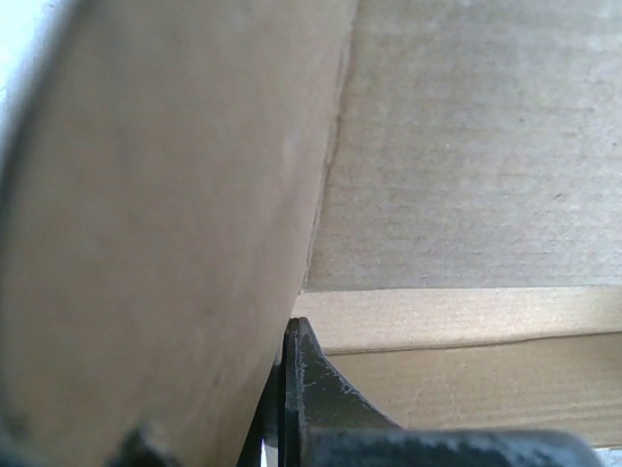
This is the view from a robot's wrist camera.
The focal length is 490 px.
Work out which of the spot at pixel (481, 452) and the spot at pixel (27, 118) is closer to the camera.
spot at pixel (481, 452)

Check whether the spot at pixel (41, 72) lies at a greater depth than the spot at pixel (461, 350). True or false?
False.

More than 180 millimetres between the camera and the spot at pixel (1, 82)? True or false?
False.

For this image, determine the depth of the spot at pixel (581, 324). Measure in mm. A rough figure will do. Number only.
197

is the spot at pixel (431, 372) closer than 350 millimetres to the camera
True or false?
True.

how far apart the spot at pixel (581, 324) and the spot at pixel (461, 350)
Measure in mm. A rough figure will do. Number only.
52

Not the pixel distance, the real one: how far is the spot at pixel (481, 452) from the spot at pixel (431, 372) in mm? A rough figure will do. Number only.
162

